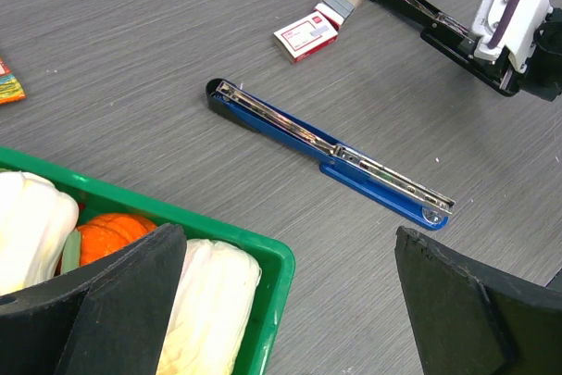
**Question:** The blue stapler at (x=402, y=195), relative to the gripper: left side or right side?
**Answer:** right

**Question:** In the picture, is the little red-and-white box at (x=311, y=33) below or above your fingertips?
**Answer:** above

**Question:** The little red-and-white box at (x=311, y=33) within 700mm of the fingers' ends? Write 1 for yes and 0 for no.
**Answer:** 1

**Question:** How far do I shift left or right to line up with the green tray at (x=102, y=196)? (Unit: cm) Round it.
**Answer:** left by 14cm

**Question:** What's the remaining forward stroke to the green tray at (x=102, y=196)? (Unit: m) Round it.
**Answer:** 0.09m

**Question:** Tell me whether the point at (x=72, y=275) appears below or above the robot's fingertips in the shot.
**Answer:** below

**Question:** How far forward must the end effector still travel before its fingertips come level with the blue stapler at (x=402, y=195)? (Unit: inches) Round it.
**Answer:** 6in

